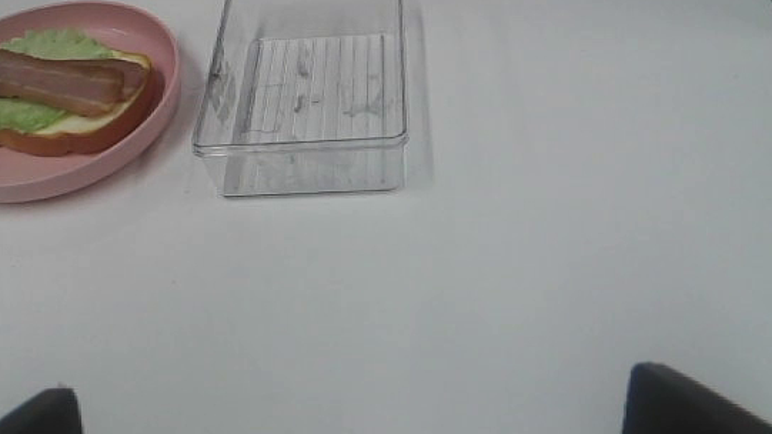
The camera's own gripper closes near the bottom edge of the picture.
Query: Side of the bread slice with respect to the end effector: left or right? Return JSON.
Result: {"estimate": "left"}
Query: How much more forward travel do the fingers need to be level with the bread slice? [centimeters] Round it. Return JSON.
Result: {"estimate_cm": 38}
